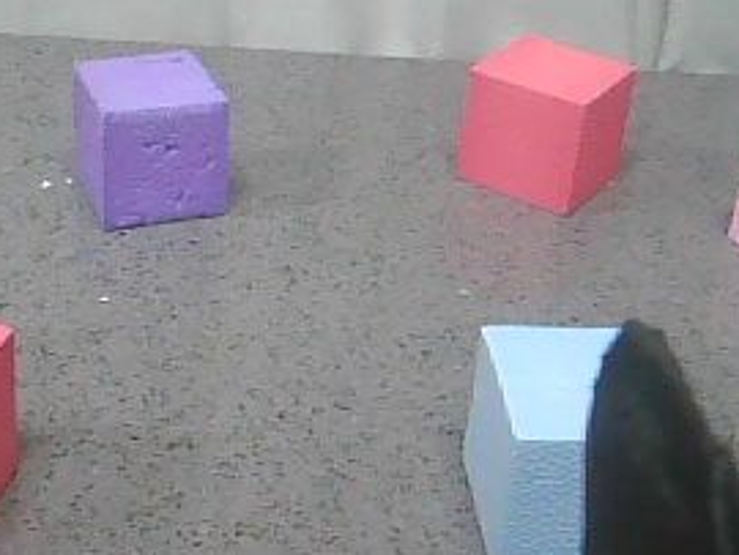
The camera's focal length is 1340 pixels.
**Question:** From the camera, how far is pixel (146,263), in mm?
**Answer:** 589 millimetres.

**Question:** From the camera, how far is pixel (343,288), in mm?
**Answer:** 586 millimetres.

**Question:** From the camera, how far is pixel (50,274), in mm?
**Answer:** 574 millimetres.

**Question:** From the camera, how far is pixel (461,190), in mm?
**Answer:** 669 millimetres.

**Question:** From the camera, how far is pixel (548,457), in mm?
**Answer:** 420 millimetres.

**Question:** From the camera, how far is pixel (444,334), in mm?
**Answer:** 563 millimetres.

